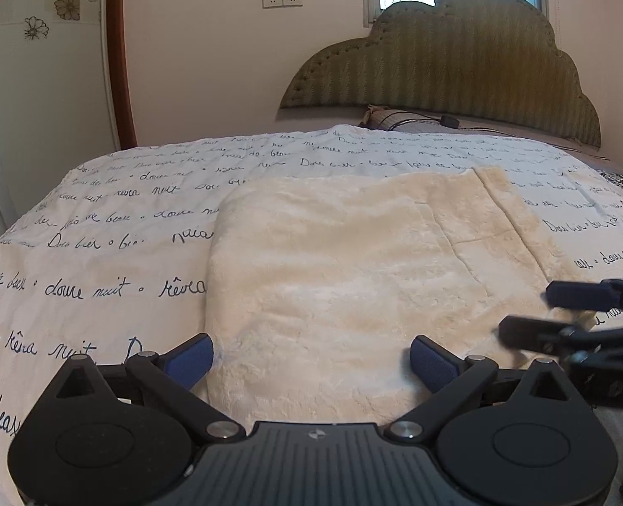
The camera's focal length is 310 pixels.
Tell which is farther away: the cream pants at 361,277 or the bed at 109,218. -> The bed is the farther one.
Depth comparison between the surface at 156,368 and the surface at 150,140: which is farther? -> It would be the surface at 150,140.
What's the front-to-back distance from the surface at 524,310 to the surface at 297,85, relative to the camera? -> 102.5 cm, approximately.
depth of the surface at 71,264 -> I'd say 21.9 cm.
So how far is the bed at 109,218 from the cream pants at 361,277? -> I get 27.9 cm.
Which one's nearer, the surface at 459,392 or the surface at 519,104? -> The surface at 459,392 is in front.
